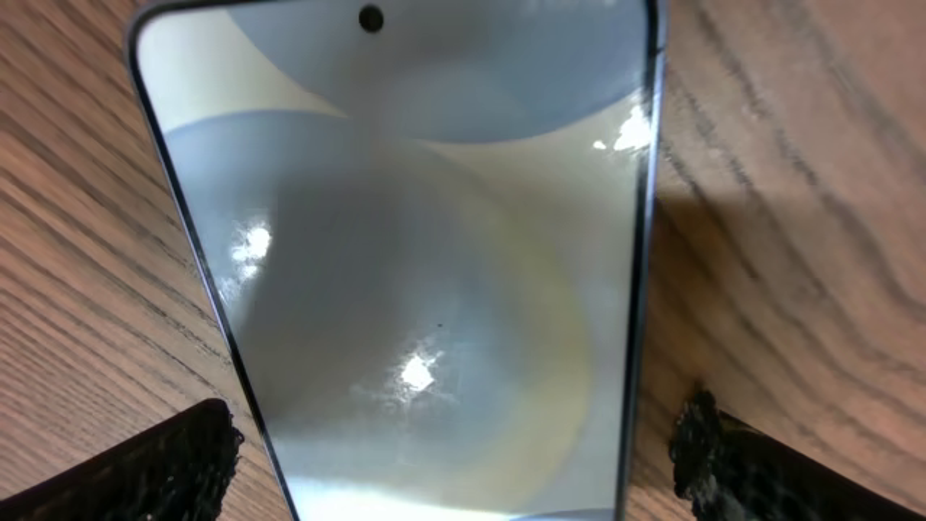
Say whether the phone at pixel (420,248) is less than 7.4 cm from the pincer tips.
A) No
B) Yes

B)

